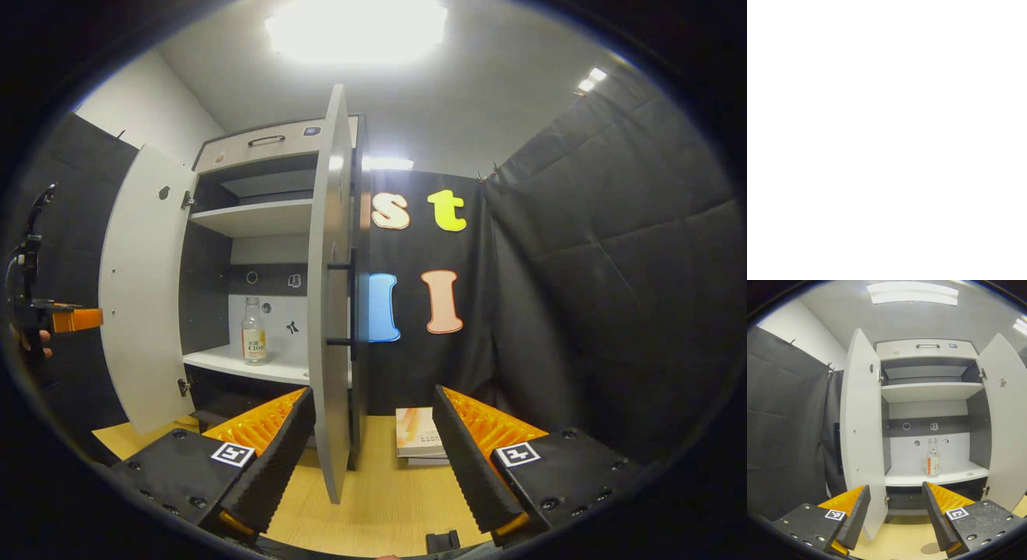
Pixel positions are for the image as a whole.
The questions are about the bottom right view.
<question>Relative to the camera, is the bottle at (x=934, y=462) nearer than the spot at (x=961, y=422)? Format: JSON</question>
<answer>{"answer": true}</answer>
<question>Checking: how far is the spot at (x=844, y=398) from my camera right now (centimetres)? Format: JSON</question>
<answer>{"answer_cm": 11.9}</answer>
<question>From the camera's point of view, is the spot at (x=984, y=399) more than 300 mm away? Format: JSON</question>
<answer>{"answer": false}</answer>
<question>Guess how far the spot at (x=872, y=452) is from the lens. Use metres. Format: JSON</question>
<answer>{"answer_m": 0.177}</answer>
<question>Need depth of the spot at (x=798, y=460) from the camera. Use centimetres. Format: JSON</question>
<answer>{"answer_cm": 36.2}</answer>
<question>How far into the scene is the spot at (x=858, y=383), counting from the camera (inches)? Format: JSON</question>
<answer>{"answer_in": 5.6}</answer>
